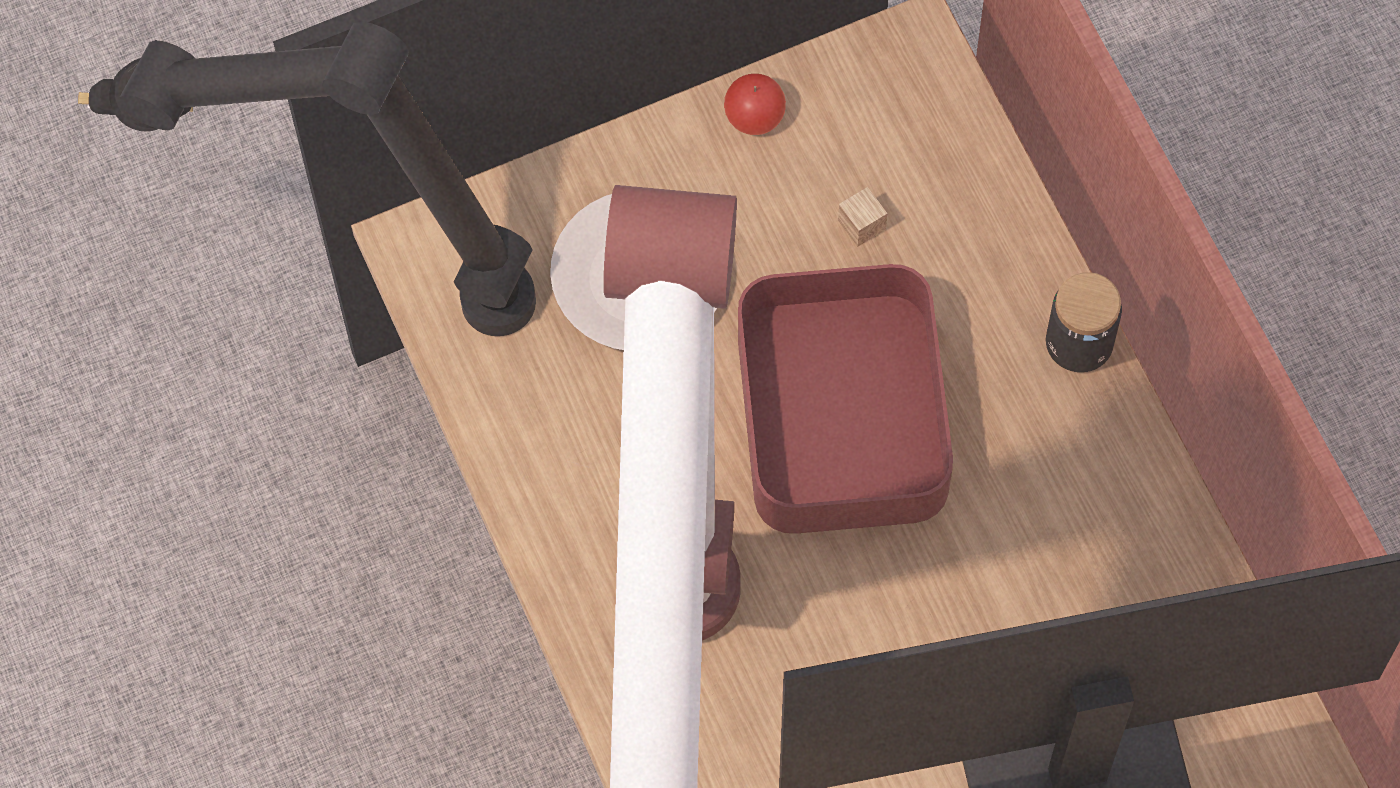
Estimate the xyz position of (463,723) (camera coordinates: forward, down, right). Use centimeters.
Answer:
(435.3, 40.2, -28.8)

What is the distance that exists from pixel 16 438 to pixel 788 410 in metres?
1.197

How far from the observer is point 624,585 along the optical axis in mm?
2952

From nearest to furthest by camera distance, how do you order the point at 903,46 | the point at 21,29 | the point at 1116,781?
the point at 1116,781
the point at 903,46
the point at 21,29

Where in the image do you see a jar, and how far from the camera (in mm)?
(1084, 322), 3697 mm

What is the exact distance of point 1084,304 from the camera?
3704 mm

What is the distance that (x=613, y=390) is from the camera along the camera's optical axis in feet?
12.445

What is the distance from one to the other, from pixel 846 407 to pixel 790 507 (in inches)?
6.70

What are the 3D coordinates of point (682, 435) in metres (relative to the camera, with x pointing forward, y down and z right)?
(2.941, 0.034, -0.014)

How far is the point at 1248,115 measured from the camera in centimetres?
465.8

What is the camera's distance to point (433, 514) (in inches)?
175.46

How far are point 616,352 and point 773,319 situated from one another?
172mm

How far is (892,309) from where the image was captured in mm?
3823

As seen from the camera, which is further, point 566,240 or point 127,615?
point 127,615

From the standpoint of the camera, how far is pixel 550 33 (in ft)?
13.014

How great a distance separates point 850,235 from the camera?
151.77 inches

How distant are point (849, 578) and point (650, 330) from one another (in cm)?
83.0
